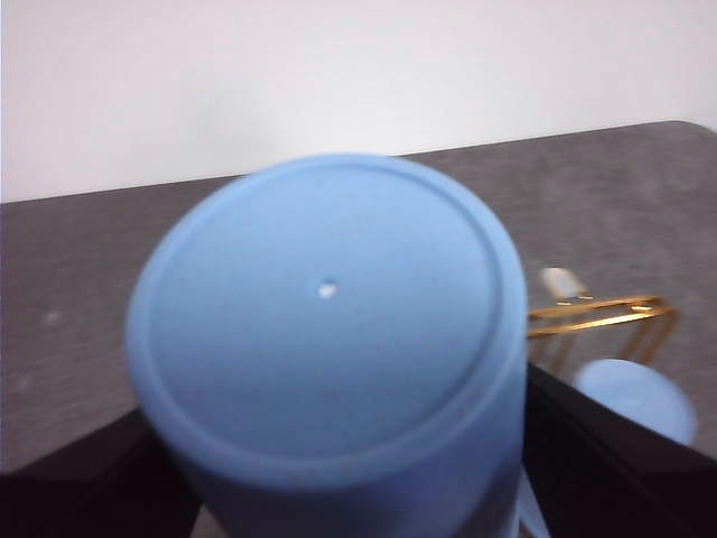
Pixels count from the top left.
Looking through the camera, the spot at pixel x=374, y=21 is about 581 mm away.
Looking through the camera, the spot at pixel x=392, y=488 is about 66 mm away.
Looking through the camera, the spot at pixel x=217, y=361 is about 74 mm away.
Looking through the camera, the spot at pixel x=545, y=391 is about 107 mm away.
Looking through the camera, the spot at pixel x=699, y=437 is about 428 mm away.
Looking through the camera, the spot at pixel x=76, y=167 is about 583 mm away.
